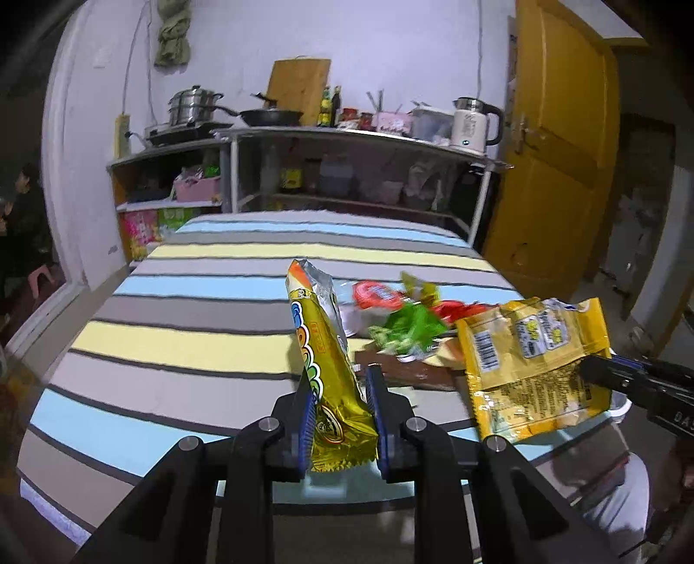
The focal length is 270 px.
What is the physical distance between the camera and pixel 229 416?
0.535 feet

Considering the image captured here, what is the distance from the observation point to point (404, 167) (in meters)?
1.26

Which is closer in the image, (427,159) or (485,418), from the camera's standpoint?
(485,418)

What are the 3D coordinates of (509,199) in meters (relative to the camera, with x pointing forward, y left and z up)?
(0.971, -0.742, 0.463)

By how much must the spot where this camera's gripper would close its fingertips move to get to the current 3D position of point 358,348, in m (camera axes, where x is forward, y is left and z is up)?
(0.107, -0.013, -0.006)

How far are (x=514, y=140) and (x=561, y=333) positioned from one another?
1153 mm

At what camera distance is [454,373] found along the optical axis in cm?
21.9

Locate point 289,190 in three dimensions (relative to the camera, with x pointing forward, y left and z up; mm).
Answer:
(1230, 275, 560)

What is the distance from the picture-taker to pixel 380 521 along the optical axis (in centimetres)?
11.4

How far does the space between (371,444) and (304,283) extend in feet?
0.28

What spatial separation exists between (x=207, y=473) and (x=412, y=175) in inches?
50.02

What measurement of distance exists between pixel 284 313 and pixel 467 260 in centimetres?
34.2

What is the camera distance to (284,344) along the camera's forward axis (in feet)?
0.76

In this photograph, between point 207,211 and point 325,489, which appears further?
point 207,211

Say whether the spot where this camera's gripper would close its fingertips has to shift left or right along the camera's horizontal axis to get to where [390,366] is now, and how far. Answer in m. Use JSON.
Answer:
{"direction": "right", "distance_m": 0.035}

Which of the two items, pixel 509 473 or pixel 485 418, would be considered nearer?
pixel 509 473

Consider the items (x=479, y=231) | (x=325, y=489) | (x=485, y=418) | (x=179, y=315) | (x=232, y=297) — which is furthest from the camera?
(x=479, y=231)

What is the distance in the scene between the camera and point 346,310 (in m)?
0.28

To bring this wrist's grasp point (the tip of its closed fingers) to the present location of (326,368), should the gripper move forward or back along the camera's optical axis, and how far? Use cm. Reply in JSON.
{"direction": "back", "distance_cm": 2.4}

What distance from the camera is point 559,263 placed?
3.752ft

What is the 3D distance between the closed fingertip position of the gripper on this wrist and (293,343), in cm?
11.2

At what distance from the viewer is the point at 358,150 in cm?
122.2

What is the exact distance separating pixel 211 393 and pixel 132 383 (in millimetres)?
78

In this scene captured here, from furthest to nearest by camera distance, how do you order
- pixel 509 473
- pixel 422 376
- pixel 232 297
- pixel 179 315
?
pixel 232 297 → pixel 179 315 → pixel 422 376 → pixel 509 473

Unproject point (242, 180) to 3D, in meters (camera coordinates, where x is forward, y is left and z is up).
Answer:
(1.020, 0.445, 0.533)

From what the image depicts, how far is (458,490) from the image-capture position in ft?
0.16

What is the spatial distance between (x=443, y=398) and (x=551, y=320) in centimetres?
10.6
